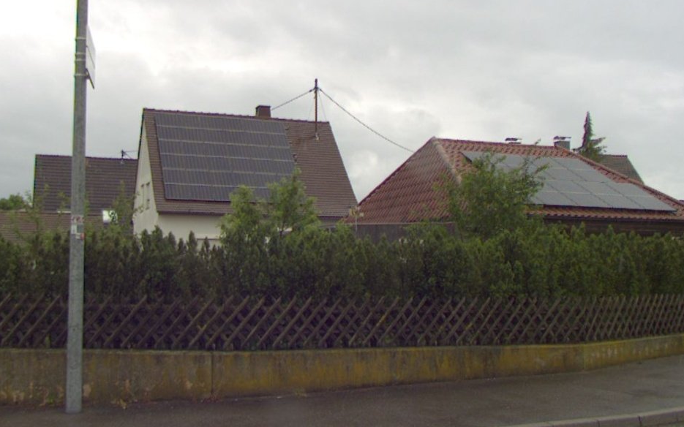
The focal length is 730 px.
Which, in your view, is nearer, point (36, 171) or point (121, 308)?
point (121, 308)

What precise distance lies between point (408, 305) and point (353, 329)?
0.77 metres

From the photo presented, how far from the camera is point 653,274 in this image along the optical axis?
12.1 meters

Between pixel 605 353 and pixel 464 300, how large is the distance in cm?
230

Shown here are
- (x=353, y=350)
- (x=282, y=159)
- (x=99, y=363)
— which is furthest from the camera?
(x=282, y=159)

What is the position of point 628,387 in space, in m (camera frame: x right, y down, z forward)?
(3.16, 1.88, 8.70)

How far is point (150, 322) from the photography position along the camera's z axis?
309 inches

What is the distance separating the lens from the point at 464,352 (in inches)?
354

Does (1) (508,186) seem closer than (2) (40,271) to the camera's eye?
No

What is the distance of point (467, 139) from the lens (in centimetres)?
2344

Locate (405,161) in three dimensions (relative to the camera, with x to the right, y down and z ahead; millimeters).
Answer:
(1936, -1587, 23874)

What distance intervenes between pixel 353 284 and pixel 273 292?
941 millimetres

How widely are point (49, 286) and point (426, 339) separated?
4.73 m

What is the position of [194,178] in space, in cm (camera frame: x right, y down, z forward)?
(-634, -149, 3076)

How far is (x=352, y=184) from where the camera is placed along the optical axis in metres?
34.1

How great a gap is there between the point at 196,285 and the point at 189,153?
959 inches

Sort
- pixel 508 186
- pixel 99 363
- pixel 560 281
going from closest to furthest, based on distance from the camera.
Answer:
pixel 99 363 → pixel 560 281 → pixel 508 186

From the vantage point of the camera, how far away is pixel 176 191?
29.9m

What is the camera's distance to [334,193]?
3328cm

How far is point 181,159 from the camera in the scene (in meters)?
31.4

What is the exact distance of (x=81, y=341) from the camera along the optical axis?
6.92 metres

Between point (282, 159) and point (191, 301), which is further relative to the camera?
point (282, 159)

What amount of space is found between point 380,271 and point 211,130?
25.4 metres
